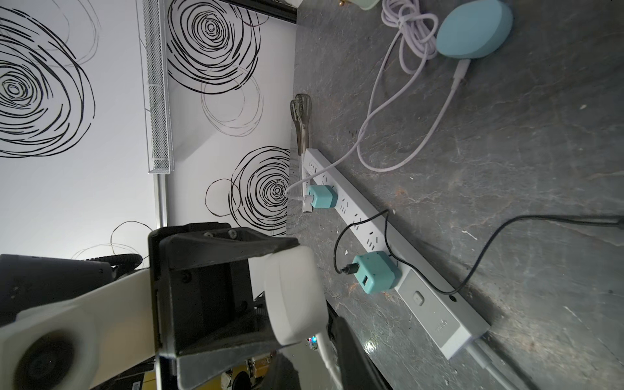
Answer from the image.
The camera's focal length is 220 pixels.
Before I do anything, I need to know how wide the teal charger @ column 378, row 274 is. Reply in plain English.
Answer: Just about 5.8 cm.
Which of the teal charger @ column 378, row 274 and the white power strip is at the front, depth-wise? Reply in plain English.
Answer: It looks like the white power strip is nearer.
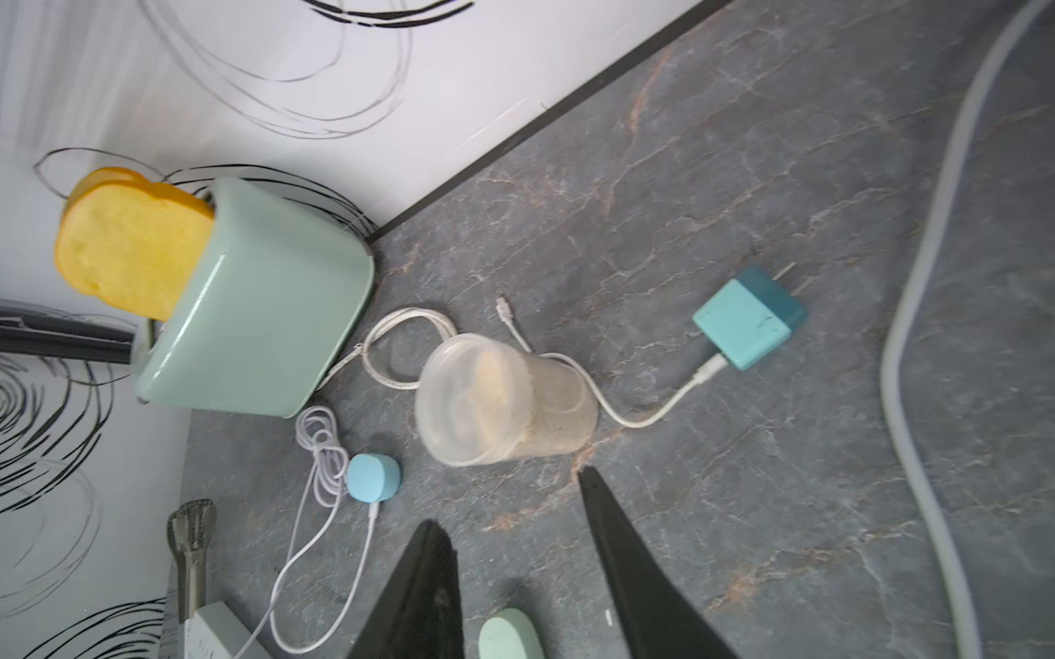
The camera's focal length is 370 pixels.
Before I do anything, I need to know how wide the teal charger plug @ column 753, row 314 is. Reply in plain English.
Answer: Just about 5.6 cm.
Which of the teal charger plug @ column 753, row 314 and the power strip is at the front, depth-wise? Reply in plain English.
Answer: It looks like the teal charger plug is nearer.
